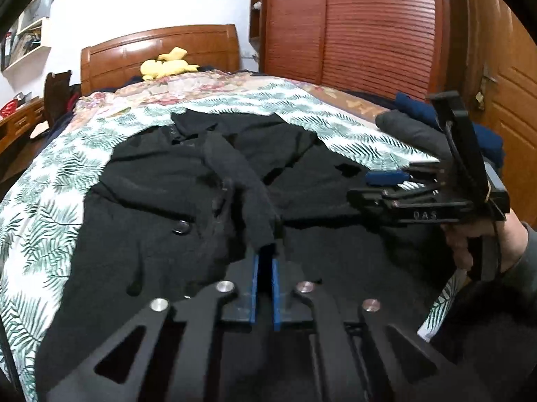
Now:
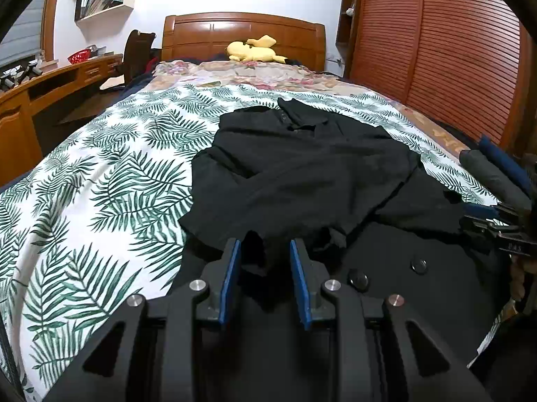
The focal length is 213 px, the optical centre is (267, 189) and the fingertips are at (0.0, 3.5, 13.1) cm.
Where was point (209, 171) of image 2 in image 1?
[89, 208]
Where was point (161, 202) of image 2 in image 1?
[62, 242]
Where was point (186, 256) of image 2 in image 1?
[73, 285]
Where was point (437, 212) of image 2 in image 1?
[317, 194]
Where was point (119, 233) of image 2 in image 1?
[37, 275]
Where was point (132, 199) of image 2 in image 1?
[45, 245]
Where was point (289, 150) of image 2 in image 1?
[164, 166]
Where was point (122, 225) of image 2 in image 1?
[39, 269]
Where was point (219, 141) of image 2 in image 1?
[102, 175]
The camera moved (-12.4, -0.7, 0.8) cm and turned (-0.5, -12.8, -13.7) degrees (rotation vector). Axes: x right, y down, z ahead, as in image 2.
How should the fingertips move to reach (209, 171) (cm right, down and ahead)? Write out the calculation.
In image 1: (89, 208)
Lens distortion: too large to triangulate
Depth ≈ 28.2 cm
Right of the camera ≈ -7.8 cm
Down from the camera ≈ -2.5 cm
From the fingertips = (right, down, depth) − fingertips = (-7.8, -2.5, 28.2) − (0.0, 3.5, 13.1) = (-7.8, -6.0, 15.1) cm
If I closed now, would that point be between the fingertips? no
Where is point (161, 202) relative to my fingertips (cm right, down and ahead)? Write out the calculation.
In image 1: (62, 242)
Lens distortion: too large to triangulate
Depth ≈ 24.9 cm
Right of the camera ≈ -13.6 cm
Down from the camera ≈ 1.5 cm
From the fingertips = (right, down, depth) − fingertips = (-13.6, 1.5, 24.9) − (0.0, 3.5, 13.1) = (-13.6, -2.0, 11.8) cm
If I closed now, would that point be between the fingertips? no
